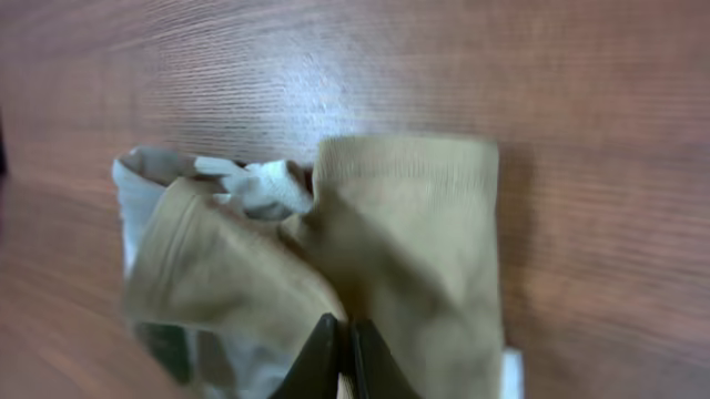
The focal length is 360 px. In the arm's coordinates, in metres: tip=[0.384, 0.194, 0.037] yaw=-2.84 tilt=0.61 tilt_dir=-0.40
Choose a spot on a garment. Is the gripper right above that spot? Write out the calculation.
Garment: at (383, 256)
Where the gripper would land: (399, 293)
Offset right in the image ≈ -0.005 m
Offset up in the image ≈ 0.013 m
Image right, in the arm's axes = (cos(yaw), sin(yaw)) = (cos(-2.84), sin(-2.84)) = (-0.955, -0.297)
Image up, in the arm's axes = (-sin(yaw), cos(yaw)) = (0.297, -0.955)
Move = offset right × image right + offset up × image up = -0.005 × (-0.955, -0.297) + 0.013 × (0.297, -0.955) = (0.009, -0.011) m
New position = tip + move = (0.384, 0.194) + (0.009, -0.011) = (0.393, 0.183) m
Distance to move = √(0.009² + (-0.011)²) = 0.014 m
Lined up (within 0.02 m)? 0.014 < 0.02, so yes
